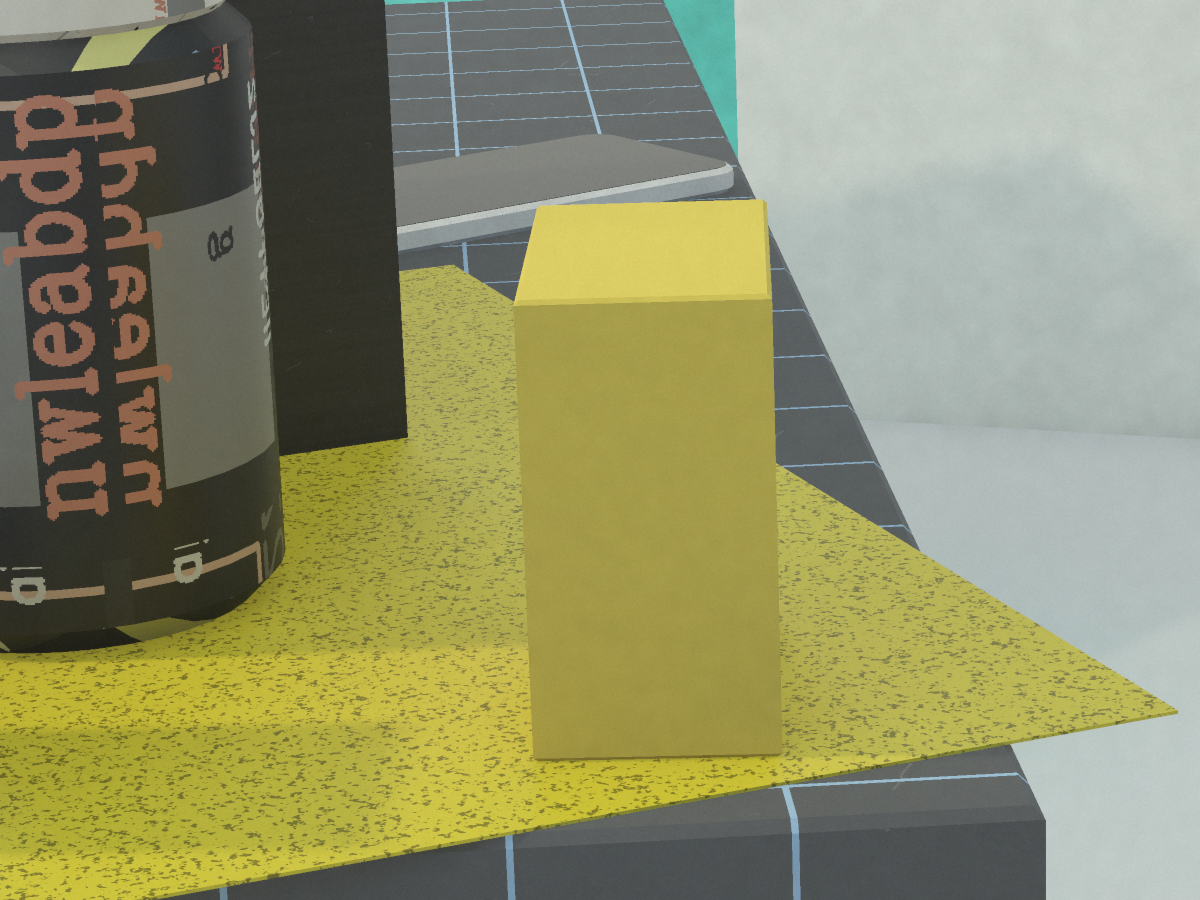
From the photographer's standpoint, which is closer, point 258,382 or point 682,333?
point 682,333

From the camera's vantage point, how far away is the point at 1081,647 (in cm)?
335.5

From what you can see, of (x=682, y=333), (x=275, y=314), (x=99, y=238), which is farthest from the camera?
(x=275, y=314)

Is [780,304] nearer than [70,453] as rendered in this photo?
No

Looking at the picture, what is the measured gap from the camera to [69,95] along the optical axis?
64.7 centimetres

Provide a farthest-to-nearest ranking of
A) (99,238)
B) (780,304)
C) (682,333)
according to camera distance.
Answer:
(780,304) > (99,238) > (682,333)

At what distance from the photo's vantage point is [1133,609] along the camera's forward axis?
3457mm

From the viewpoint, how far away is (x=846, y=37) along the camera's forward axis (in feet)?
13.219

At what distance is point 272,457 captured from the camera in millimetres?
704

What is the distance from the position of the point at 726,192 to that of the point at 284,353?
0.299 m

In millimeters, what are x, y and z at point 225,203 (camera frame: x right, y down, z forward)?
(-73, -48, 675)

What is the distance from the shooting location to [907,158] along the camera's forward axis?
404.5cm

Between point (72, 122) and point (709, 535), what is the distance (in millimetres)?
147

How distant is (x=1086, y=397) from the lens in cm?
405.4

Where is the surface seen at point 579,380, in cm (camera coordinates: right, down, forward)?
(-0.4, -1.2, 59.6)

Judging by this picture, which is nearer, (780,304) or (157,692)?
(157,692)

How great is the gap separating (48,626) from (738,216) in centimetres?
15.5

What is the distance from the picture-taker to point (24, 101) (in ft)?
2.119

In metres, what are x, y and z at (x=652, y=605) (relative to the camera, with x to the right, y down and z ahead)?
(0.009, 0.027, 0.607)

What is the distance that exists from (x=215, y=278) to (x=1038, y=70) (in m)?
3.364

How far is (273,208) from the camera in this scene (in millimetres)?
794

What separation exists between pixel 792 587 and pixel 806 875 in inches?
4.83

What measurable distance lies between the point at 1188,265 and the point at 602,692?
343.5 cm
